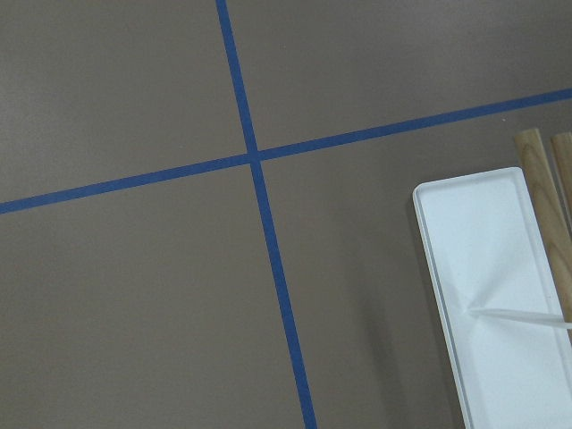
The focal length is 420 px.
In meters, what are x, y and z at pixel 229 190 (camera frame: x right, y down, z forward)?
(-0.053, -0.024, 0.386)

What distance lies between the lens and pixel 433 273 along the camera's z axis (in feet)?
1.222

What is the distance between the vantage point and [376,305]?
0.372m

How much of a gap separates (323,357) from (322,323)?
30mm

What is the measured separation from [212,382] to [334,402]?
10.7 centimetres

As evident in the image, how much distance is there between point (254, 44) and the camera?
409 mm

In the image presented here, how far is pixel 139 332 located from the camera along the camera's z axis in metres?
0.365

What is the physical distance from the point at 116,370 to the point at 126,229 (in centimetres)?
12.3

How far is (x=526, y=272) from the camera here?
0.377 meters

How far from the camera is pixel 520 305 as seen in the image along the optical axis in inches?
14.65

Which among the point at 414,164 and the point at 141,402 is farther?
the point at 414,164

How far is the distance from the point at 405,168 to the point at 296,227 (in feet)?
0.386

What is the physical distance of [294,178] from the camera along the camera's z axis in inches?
15.32

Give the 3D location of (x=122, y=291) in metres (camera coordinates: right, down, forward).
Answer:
(-0.146, 0.067, 0.370)

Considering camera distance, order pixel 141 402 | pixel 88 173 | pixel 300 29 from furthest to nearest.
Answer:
1. pixel 300 29
2. pixel 88 173
3. pixel 141 402

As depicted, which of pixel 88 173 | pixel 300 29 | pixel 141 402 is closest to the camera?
pixel 141 402

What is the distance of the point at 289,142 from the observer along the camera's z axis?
0.394m

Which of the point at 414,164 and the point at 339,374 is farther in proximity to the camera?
the point at 414,164

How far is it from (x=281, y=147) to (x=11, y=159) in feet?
0.828

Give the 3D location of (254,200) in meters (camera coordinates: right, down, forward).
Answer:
(-0.030, -0.015, 0.385)

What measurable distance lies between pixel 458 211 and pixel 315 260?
0.460 ft

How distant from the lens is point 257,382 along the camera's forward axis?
0.360m

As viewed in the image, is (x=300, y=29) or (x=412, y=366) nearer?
(x=412, y=366)
